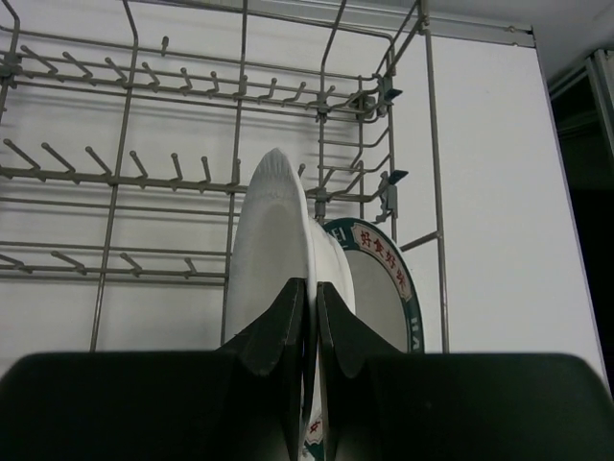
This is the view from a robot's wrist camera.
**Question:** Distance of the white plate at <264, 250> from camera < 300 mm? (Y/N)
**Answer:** Y

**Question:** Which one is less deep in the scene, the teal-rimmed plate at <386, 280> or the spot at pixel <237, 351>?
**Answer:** the spot at pixel <237, 351>

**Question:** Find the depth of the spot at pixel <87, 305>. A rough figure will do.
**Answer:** roughly 352 mm

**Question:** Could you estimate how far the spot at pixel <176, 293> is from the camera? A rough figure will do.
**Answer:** roughly 369 mm

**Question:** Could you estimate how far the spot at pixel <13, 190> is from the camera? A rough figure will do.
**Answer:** roughly 355 mm

